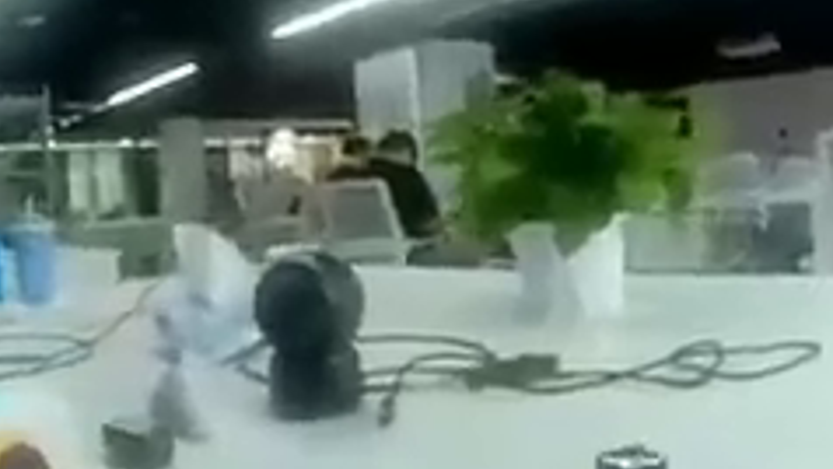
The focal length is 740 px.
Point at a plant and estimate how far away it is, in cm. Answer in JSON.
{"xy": [558, 152], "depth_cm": 85.9}
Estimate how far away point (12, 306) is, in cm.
114.5
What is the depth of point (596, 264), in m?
0.916
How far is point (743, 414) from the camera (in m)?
0.492
